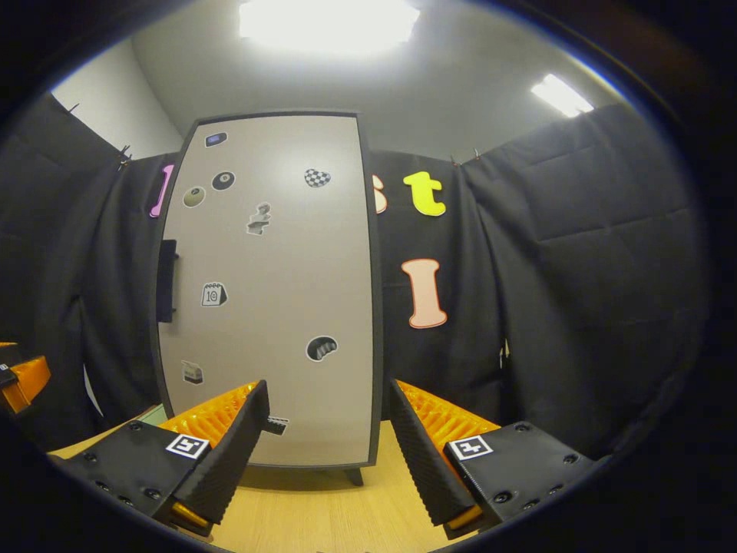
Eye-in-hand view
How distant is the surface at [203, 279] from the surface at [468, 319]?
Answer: Approx. 96.8 centimeters
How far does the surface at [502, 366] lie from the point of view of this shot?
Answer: Approx. 91.1 centimeters
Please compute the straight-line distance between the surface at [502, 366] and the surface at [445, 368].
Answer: Approx. 27.6 centimeters
